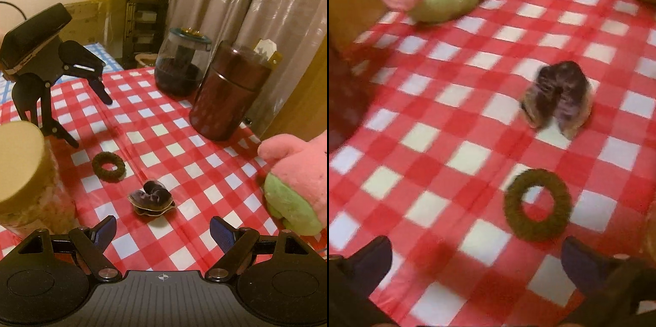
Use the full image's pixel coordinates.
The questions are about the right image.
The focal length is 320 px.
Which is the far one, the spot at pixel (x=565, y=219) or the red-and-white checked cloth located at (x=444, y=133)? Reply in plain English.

Comparing the red-and-white checked cloth located at (x=444, y=133) and the spot at pixel (x=565, y=219), the more distant object is the red-and-white checked cloth located at (x=444, y=133).

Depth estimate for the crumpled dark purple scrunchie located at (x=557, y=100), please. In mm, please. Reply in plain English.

Measured from the camera, the crumpled dark purple scrunchie located at (x=557, y=100) is 243 mm away.

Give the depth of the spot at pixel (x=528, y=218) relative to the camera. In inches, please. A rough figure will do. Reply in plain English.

The spot at pixel (x=528, y=218) is at a depth of 9 in.

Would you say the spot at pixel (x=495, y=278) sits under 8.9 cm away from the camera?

Nope

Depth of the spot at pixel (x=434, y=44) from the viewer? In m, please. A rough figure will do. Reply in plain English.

The camera is separated from the spot at pixel (x=434, y=44) by 0.36 m.

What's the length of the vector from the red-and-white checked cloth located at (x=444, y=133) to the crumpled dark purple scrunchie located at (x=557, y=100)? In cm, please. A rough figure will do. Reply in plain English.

Straight-line distance, the red-and-white checked cloth located at (x=444, y=133) to the crumpled dark purple scrunchie located at (x=557, y=100): 10 cm.

